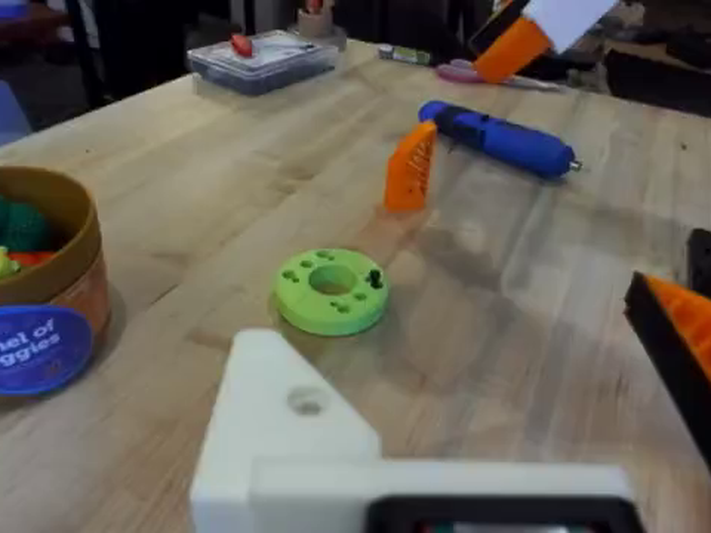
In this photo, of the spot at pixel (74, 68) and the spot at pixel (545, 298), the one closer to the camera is the spot at pixel (545, 298).
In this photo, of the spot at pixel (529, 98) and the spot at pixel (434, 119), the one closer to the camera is the spot at pixel (434, 119).
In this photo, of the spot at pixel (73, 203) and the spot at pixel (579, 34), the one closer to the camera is the spot at pixel (579, 34).
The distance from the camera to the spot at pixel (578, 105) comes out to 32.5 inches.
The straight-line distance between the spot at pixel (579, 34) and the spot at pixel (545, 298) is 8.5 inches.
